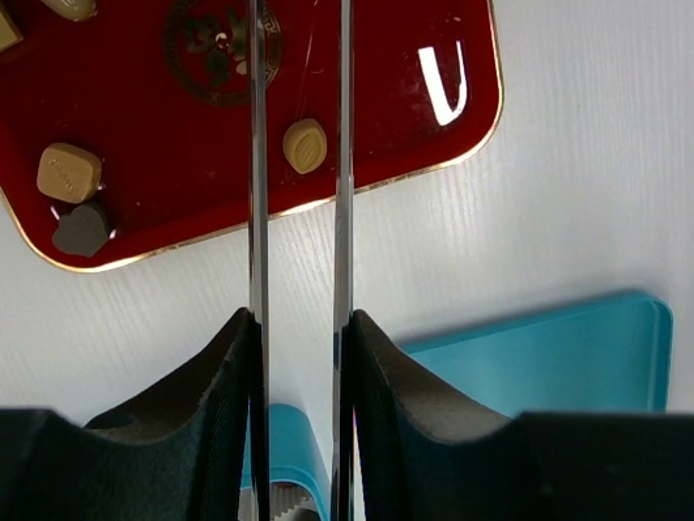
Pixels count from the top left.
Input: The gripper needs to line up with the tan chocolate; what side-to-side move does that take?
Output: Right by 0.1 cm
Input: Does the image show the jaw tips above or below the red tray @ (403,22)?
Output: Below
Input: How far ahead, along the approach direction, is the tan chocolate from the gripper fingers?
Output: About 12.2 cm
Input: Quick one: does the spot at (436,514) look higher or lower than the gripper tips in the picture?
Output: Lower
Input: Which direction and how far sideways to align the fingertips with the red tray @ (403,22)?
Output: Right by 4.8 cm
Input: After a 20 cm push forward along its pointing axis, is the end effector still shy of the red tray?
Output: No
